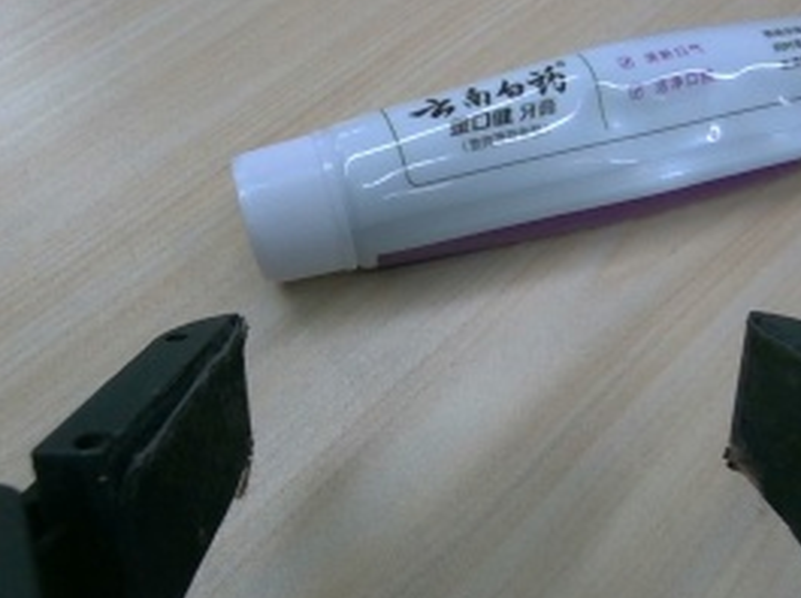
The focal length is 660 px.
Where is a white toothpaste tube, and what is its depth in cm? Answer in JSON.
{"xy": [560, 146], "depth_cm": 13.2}
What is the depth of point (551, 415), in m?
0.130
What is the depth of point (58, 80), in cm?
16.9
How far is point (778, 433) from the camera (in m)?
0.084
